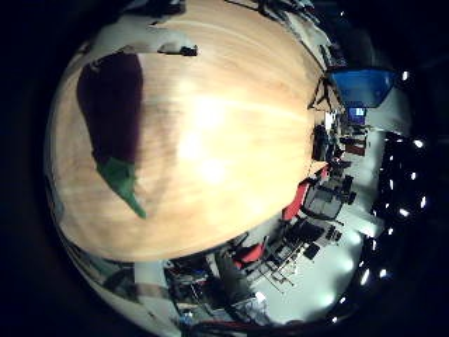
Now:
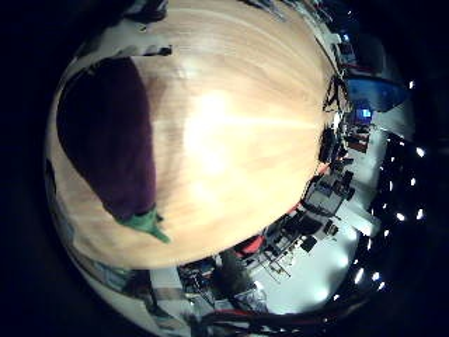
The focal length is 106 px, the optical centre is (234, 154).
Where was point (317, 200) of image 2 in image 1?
[318, 206]
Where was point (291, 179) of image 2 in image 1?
[279, 169]
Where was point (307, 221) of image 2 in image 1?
[309, 227]
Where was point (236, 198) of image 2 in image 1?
[217, 179]
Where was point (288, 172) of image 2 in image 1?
[274, 160]
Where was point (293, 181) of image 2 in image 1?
[283, 173]
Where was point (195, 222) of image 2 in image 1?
[175, 202]
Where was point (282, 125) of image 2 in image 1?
[261, 111]
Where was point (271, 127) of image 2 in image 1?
[248, 110]
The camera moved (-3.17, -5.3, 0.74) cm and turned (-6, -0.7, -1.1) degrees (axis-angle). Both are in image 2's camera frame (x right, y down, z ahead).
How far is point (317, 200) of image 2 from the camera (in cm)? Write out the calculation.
In image 1: (318, 206)
Lens distortion: too large to triangulate
Depth ≈ 326.2 cm
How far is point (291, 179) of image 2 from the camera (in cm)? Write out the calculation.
In image 1: (279, 169)
Lens distortion: too large to triangulate
Depth ≈ 26.9 cm
